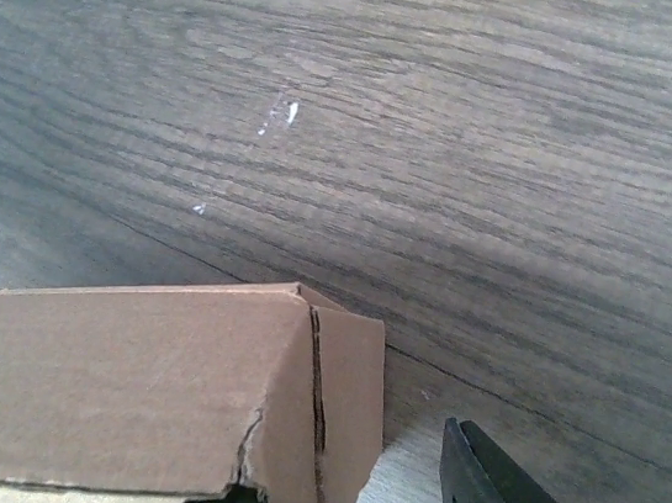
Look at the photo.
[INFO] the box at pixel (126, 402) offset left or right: 0.039 meters to the left
